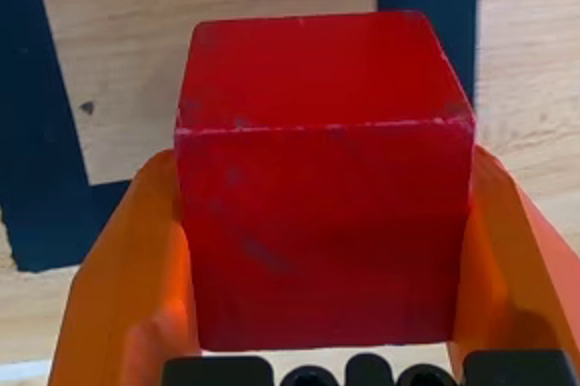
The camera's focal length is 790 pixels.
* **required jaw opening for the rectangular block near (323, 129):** 4 centimeters
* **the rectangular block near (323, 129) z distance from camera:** 10 centimeters
